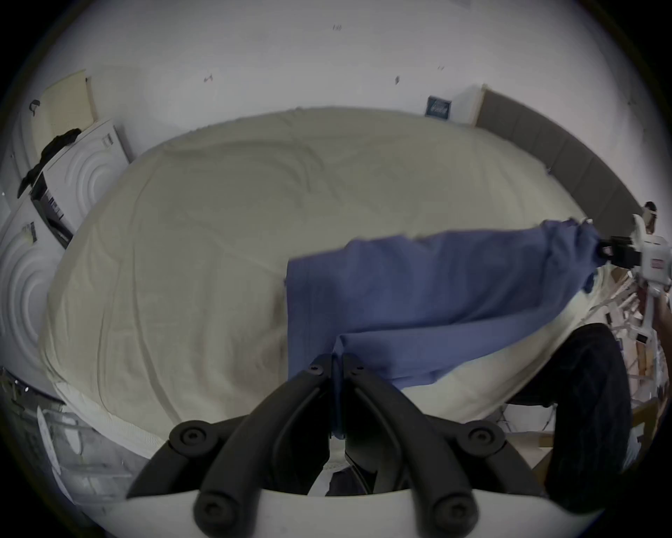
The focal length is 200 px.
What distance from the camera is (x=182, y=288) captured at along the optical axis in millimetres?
187

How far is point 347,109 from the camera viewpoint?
0.728 m

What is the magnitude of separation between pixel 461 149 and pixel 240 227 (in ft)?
2.147

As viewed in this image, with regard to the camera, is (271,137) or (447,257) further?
(271,137)

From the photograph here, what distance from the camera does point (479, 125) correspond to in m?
0.836

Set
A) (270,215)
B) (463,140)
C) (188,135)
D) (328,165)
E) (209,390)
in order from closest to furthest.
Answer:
1. (209,390)
2. (270,215)
3. (328,165)
4. (463,140)
5. (188,135)

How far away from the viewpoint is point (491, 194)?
32.6 centimetres

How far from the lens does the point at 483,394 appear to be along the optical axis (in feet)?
0.443

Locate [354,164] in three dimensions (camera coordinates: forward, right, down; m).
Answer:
(0.336, 0.033, -0.195)

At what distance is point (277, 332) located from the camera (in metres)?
0.168

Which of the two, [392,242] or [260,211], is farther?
[260,211]

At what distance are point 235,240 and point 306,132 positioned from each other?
1.347 feet

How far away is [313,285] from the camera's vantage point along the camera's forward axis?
18.4 centimetres

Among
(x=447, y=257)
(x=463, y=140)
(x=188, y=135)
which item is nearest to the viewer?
(x=447, y=257)

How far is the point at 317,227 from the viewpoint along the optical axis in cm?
24.0

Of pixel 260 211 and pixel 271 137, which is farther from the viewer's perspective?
pixel 271 137

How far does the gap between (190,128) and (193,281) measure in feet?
3.745

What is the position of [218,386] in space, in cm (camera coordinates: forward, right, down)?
(13.6, -10.4, 10.3)

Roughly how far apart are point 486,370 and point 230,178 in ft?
1.540

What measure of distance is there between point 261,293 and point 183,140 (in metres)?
0.886

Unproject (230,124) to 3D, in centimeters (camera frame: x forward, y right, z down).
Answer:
(61.8, -44.7, -61.6)

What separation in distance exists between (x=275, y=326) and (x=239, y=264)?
0.088 metres

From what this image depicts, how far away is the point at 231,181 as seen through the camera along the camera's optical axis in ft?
0.997
